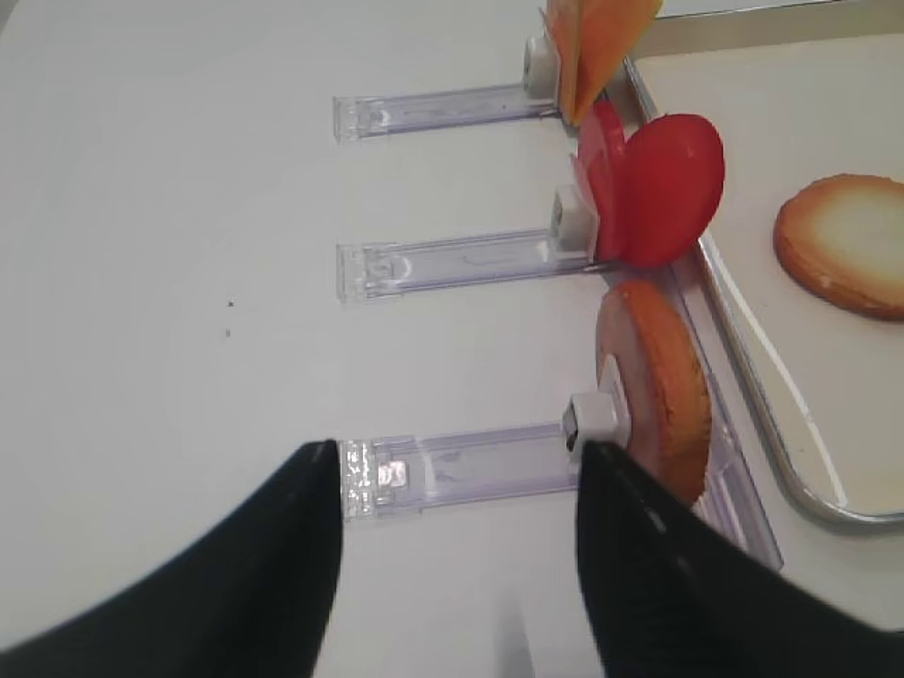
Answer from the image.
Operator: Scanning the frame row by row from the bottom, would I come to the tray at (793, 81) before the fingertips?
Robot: No.
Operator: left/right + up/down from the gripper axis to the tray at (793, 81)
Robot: 22 cm right, then 4 cm up.
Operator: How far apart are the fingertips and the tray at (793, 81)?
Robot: ~42 cm.
